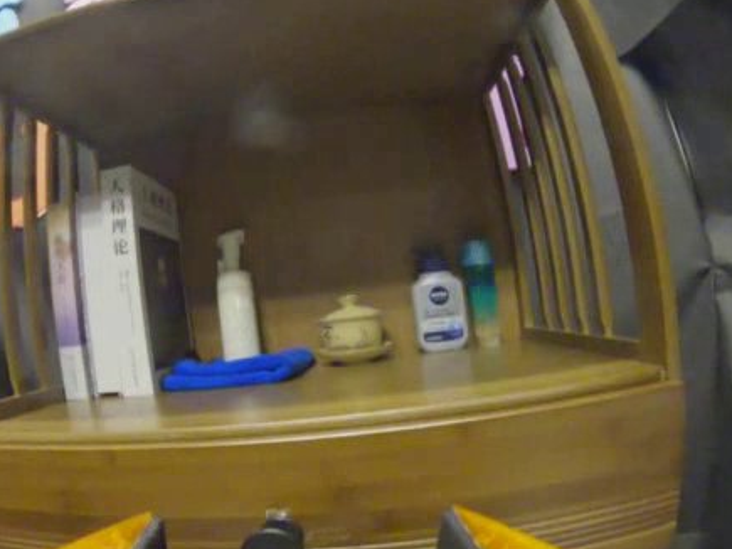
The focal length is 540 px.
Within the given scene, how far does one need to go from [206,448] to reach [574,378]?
0.845 feet

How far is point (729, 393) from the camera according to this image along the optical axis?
0.832 meters

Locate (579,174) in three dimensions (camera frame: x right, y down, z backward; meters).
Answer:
(0.187, -0.101, -0.439)

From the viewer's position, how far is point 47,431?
32.6cm

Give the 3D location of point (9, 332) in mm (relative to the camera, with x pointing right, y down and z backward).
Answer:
(-331, 58, -425)

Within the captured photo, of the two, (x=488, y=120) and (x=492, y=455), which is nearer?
(x=492, y=455)

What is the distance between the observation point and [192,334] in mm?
664

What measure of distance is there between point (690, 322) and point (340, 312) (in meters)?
0.699

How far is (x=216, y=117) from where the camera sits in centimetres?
63.8

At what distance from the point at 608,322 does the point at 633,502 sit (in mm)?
178

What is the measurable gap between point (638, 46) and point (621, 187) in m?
0.821

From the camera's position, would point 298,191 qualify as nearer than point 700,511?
Yes

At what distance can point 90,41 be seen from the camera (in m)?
0.399

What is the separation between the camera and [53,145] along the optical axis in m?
0.540

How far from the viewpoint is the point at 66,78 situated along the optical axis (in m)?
0.451

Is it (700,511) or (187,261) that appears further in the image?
(700,511)

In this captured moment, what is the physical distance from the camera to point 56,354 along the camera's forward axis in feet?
1.639

